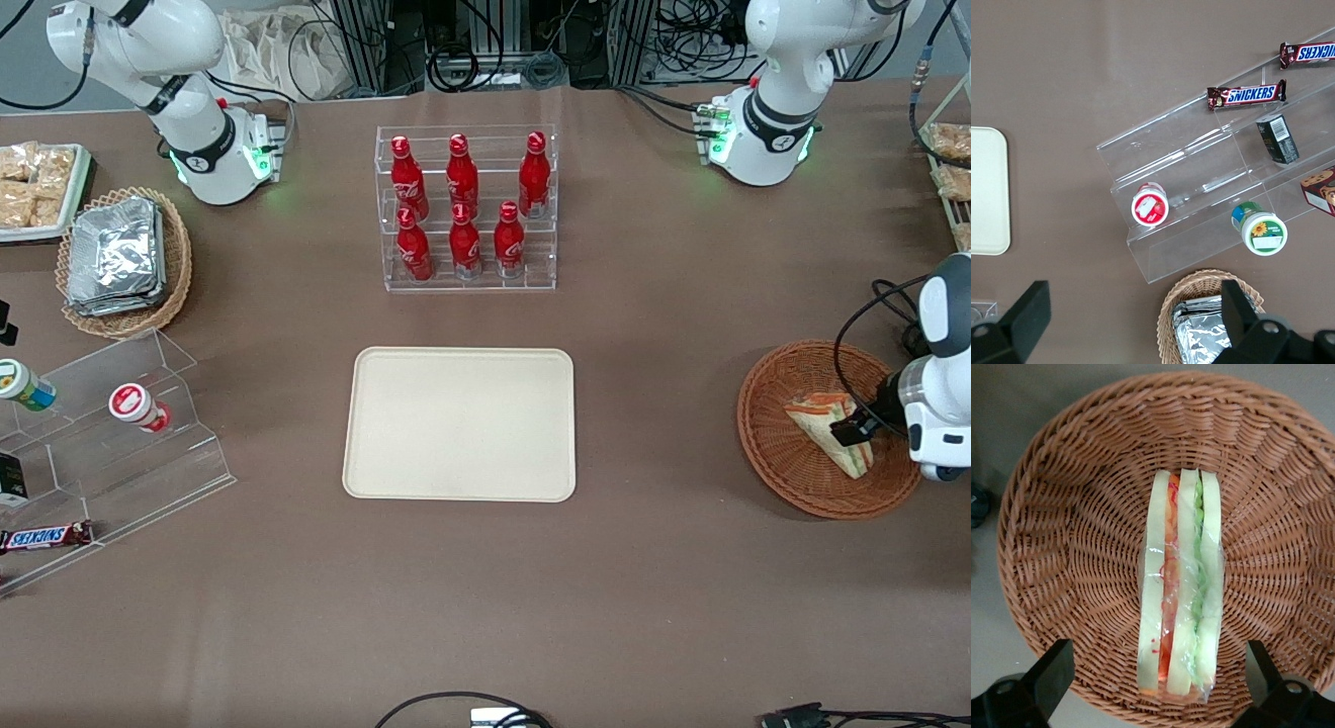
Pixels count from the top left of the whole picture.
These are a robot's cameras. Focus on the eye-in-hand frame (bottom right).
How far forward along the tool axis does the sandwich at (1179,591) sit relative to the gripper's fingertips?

0.019 m

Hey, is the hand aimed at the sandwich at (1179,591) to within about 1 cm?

nope

